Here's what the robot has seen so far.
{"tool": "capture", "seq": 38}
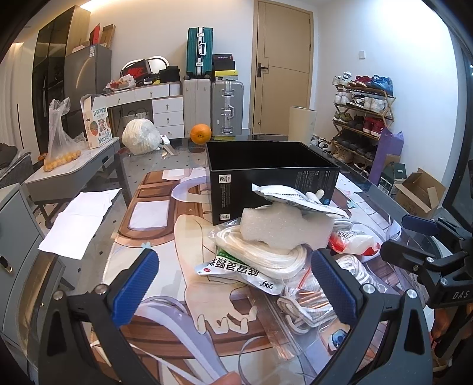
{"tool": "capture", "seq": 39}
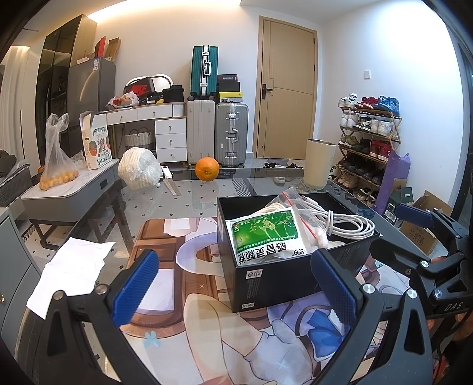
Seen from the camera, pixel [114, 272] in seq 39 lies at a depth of eighteen centimetres.
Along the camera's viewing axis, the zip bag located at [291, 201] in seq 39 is twenty-one centimetres out.
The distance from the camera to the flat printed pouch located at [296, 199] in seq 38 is fourteen centimetres.
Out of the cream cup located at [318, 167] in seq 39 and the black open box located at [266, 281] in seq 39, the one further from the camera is the cream cup.
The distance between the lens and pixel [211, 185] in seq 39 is forty-six centimetres.
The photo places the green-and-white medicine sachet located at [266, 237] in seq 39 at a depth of seventeen centimetres.
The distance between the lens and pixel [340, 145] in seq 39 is one hundred sixty-one centimetres.
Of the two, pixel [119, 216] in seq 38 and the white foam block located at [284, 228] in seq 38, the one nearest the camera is the white foam block located at [284, 228] in seq 38.
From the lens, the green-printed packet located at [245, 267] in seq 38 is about fifteen centimetres away.
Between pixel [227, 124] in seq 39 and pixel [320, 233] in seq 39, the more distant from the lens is pixel [227, 124] in seq 39.
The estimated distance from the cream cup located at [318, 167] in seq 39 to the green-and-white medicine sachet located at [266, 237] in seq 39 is thirty-four centimetres.
